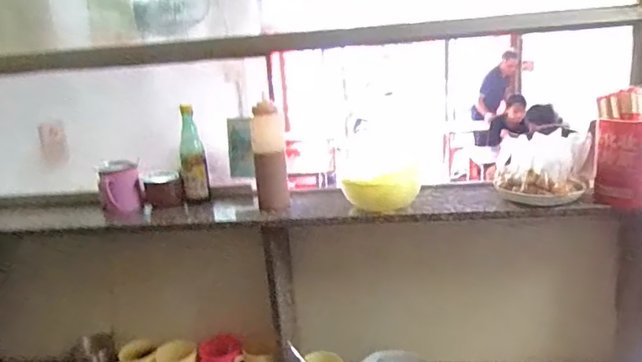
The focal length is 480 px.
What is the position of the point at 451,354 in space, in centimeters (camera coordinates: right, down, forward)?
(36.3, 48.1, 134.2)

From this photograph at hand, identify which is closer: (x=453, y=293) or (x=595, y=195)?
(x=595, y=195)

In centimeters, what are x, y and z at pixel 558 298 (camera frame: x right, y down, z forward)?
(62.2, 30.9, 127.1)

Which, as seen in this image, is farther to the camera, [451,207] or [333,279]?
[333,279]

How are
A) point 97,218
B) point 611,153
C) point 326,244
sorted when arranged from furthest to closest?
point 97,218
point 326,244
point 611,153

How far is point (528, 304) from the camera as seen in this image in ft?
4.267

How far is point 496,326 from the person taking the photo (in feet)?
4.352

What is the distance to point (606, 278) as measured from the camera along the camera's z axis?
47.89 inches

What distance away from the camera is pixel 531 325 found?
4.261 feet

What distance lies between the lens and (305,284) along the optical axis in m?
1.239

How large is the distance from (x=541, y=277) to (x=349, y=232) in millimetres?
527

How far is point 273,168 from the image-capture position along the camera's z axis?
110.1 cm

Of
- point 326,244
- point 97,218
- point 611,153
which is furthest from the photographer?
point 97,218

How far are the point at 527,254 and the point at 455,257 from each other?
0.187m

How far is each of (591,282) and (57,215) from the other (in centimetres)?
138.5

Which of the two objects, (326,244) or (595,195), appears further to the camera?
(326,244)

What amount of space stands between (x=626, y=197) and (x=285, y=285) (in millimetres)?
766

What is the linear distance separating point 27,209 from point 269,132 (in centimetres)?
61.6

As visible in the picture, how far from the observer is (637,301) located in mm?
1051

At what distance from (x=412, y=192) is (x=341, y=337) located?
1.679 feet

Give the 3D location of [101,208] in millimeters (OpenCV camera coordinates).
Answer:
(-617, 78, 1359)

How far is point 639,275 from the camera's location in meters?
1.037

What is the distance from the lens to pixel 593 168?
0.986 metres
